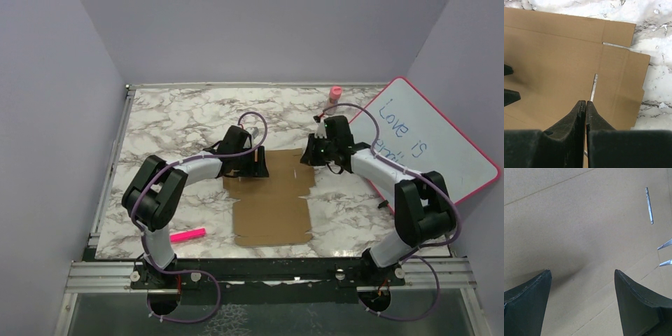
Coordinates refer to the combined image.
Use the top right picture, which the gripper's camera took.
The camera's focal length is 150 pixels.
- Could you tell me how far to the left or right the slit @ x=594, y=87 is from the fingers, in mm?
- 9mm to the right
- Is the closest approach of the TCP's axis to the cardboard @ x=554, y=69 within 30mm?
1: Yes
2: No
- 2
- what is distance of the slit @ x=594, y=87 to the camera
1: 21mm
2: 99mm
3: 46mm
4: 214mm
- 4
